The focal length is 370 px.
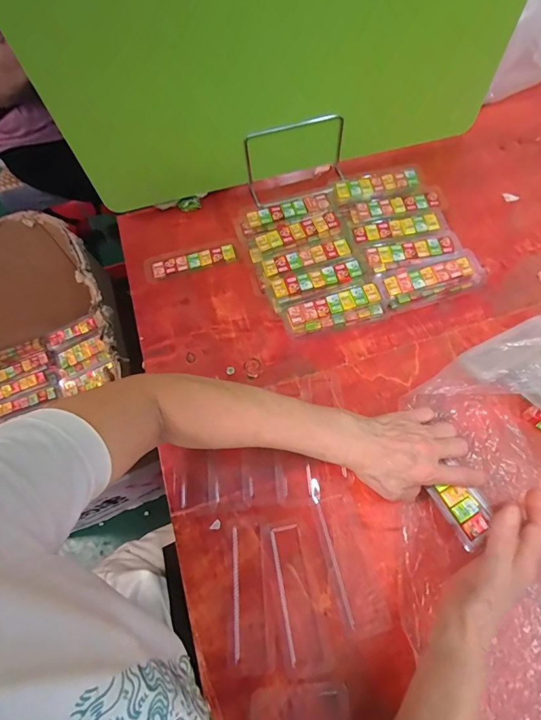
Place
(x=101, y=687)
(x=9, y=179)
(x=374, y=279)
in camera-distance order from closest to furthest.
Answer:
(x=101, y=687) → (x=374, y=279) → (x=9, y=179)

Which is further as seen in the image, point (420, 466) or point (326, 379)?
point (326, 379)

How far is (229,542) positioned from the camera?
0.39 metres

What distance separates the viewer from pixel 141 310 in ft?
1.76

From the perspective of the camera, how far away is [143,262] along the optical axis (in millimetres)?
563

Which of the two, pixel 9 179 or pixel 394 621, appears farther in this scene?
pixel 9 179

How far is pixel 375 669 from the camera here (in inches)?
13.19

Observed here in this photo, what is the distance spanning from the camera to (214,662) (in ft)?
1.15

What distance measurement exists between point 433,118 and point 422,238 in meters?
0.25

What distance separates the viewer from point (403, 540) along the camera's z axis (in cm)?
38.2

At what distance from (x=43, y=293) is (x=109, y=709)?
800 mm

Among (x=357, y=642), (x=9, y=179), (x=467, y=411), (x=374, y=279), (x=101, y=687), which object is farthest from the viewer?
(x=9, y=179)

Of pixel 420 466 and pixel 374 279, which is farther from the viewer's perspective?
pixel 374 279

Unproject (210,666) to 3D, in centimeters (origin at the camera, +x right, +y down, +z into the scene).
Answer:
(-5.7, 29.8, 34.8)

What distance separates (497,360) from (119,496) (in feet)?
2.82

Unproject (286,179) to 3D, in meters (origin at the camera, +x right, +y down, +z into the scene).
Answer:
(0.030, -0.298, 0.620)

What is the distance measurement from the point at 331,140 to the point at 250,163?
0.13 meters

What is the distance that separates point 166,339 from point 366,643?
16.42 inches

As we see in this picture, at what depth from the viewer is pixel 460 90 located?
1.855ft

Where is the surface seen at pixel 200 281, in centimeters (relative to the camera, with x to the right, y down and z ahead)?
(-9.8, -11.2, 54.2)

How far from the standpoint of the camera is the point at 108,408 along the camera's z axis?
1.041 ft

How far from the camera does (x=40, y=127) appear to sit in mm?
966

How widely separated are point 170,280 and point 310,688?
51.0 centimetres
